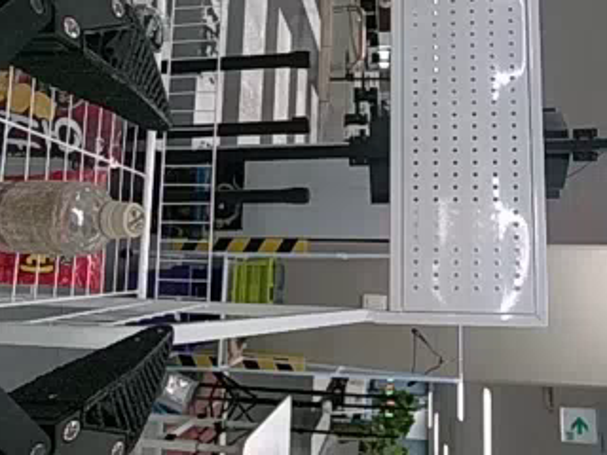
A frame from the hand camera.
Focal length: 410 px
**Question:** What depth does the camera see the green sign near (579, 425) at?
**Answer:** 8.6 feet

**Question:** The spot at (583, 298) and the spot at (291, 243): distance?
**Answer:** 4.9 feet

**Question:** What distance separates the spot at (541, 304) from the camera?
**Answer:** 1.6 feet

